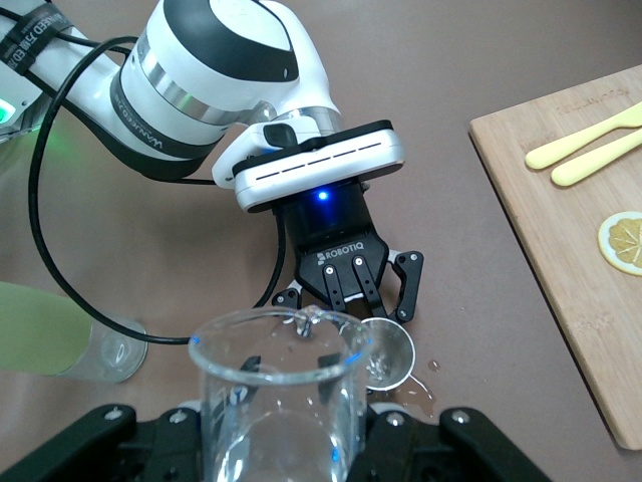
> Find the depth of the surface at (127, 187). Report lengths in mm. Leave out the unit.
550
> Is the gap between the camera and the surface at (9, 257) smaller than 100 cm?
Yes.
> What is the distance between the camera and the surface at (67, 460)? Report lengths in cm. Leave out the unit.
8.6
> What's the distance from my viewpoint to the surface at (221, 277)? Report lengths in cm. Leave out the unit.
45.2
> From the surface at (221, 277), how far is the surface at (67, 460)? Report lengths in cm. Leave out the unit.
37.1
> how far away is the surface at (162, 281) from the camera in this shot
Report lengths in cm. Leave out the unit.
47.1
